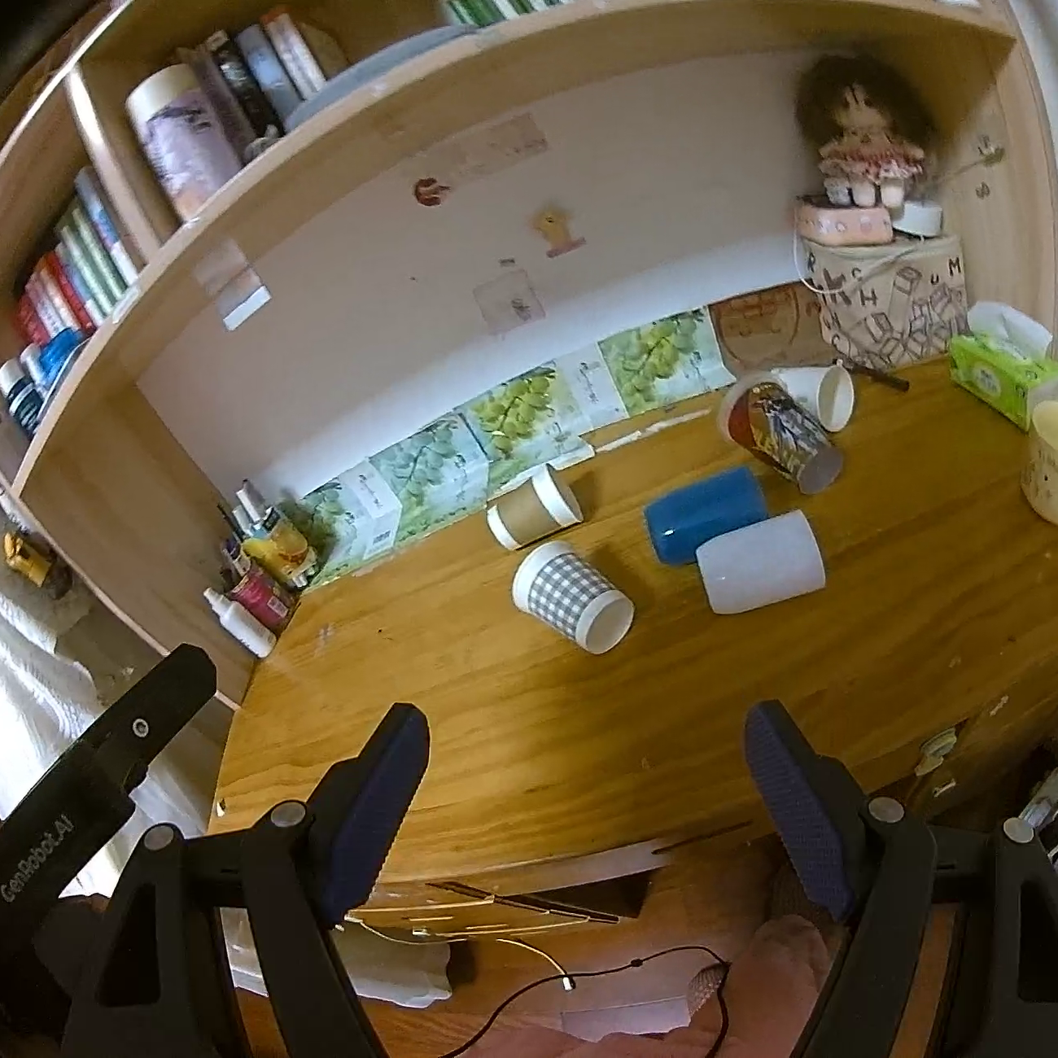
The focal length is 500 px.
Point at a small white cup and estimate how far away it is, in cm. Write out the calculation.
Pixel: (561, 589)
Edges: (522, 562), (626, 631)
Apparent size = √((626 - 522)² + (631 - 562)²) = 125 px
Physical size ≈ 10.1 cm
Depth = focal length × physical size / apparent size = 500 × 10.1 / 125 = 40.4 cm
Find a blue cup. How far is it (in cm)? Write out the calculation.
Pixel: (683, 519)
Edges: (650, 540), (762, 493)
Apparent size = √((762 - 650)² + (540 - 493)²) = 121 px
Physical size ≈ 9.8 cm
Depth = focal length × physical size / apparent size = 500 × 9.8 / 121 = 40.5 cm
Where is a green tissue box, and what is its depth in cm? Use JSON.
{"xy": [972, 354], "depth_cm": 38.9}
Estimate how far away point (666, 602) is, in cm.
41.6
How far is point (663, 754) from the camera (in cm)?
32.8
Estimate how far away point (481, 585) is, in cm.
52.4
